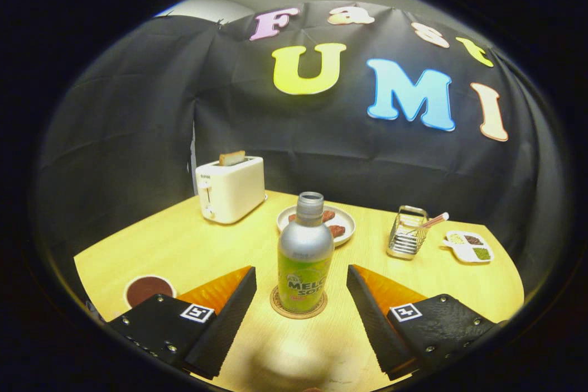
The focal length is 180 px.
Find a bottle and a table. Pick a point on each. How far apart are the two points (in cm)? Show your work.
Bottle: pixel (304, 254), depth: about 16.0 cm
Table: pixel (192, 247), depth: about 34.8 cm
Gap in the image plane: about 26.3 cm
Depth gap = 34.8 - 16.0 = 18.8 cm
Total distance = sqrt(gap in the image plane^2 + depth gap^2) = sqrt(26.3^2 + 18.8^2) = 32.3 cm
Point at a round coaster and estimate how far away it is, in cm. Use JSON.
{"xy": [298, 315], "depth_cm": 21.2}
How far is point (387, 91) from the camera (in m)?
0.483
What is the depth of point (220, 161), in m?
0.477
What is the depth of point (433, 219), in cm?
26.5
